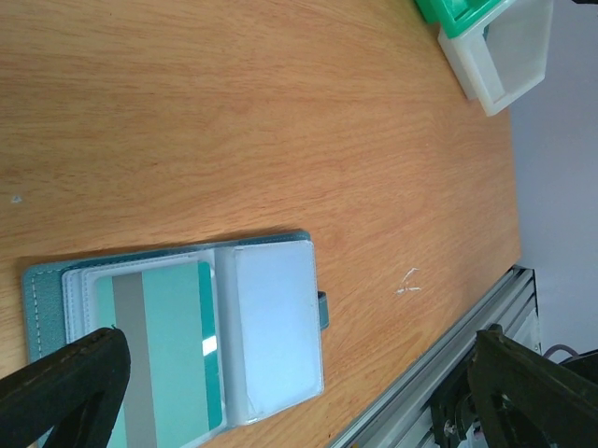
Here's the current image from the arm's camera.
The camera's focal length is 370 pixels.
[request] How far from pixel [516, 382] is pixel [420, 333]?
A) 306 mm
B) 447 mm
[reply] A) 306 mm
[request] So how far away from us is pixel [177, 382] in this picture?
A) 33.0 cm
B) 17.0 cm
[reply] B) 17.0 cm
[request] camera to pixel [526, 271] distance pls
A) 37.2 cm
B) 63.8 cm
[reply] B) 63.8 cm
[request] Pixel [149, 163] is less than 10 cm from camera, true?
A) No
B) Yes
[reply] A) No
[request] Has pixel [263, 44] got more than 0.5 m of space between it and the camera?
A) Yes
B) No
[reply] B) No
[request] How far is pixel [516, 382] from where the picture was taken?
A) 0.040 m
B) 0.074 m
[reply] B) 0.074 m
